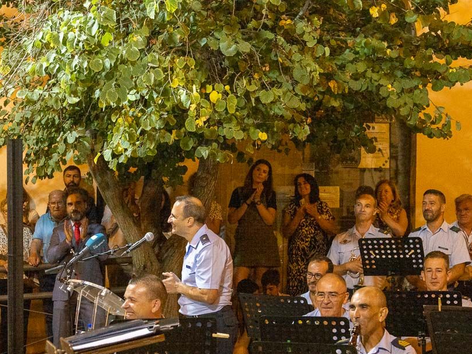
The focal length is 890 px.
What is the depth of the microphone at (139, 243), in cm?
610.5
